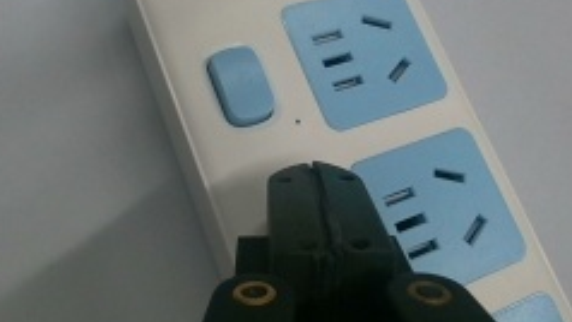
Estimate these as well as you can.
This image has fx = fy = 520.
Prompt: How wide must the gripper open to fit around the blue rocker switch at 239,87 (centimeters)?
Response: 1.2 centimeters

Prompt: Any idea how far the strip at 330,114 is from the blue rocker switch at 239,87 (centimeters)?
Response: 2.2 centimeters

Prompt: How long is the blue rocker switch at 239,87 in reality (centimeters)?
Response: 1.9 centimeters

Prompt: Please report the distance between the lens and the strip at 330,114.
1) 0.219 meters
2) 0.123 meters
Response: 2

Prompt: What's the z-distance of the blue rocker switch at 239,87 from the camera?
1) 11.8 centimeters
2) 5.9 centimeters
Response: 1

